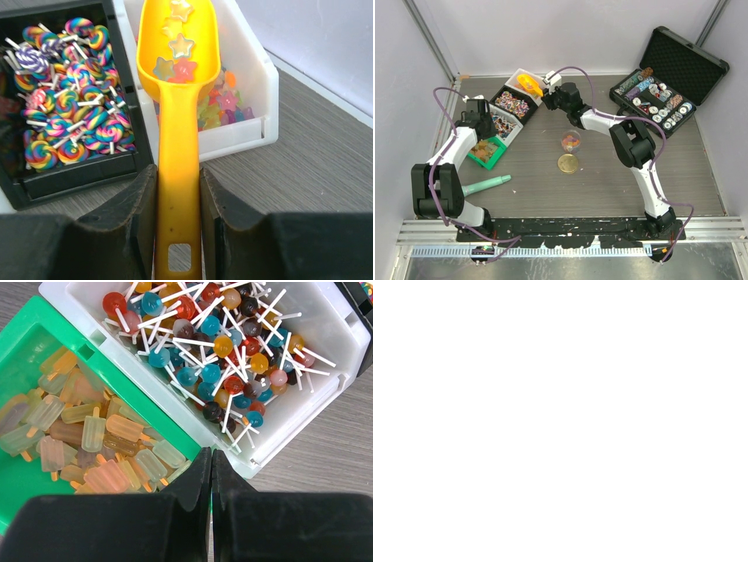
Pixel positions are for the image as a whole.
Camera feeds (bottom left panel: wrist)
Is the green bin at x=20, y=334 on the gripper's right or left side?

The green bin at x=20, y=334 is positioned to the gripper's left.

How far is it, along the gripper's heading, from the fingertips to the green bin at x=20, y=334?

Looking down the gripper's axis, the fingertips are behind the green bin at x=20, y=334 by 3.5 centimeters.

